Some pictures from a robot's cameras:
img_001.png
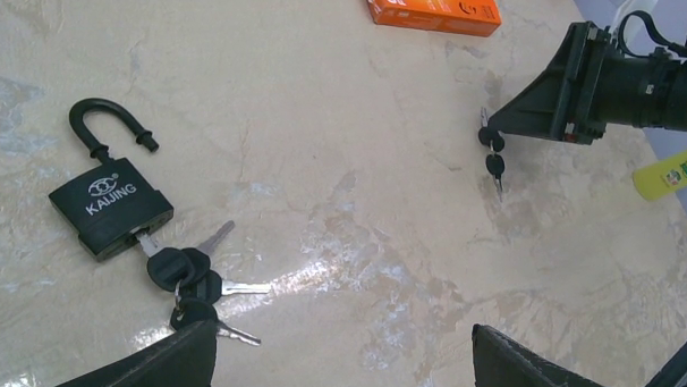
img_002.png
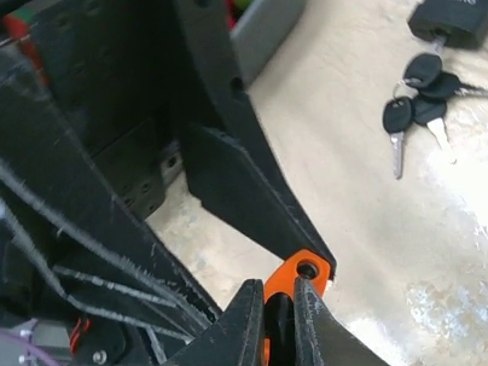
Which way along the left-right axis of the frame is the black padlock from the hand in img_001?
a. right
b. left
b. left
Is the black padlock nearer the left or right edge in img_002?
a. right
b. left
a. right
